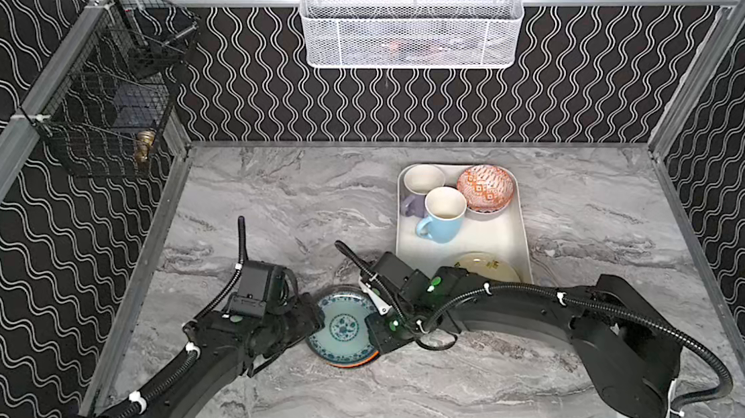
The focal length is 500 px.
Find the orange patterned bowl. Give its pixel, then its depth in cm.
(485, 187), 108.6 cm
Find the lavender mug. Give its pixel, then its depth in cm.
(420, 180), 107.8 cm
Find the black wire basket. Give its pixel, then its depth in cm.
(102, 112), 94.8 cm
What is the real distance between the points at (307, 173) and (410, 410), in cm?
58.6
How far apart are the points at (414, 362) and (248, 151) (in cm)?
64.7
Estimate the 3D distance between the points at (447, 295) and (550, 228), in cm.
51.1
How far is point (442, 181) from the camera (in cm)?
103.9
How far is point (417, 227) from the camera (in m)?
0.973
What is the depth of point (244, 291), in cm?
69.6
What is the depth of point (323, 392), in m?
0.861
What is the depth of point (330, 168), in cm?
117.6
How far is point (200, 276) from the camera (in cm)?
100.2
